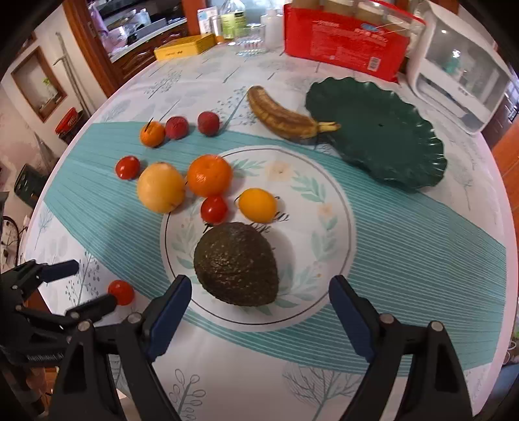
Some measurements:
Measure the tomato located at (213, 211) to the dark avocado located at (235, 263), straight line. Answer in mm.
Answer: Around 67 mm.
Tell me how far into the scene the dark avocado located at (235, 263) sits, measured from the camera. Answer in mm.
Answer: Around 131 mm.
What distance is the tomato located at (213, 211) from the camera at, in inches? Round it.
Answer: Around 7 in.
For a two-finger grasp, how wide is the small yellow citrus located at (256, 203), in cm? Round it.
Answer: Around 4 cm.
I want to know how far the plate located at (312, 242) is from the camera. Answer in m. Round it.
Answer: Around 0.19 m.
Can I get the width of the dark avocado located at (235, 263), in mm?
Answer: Around 59 mm.
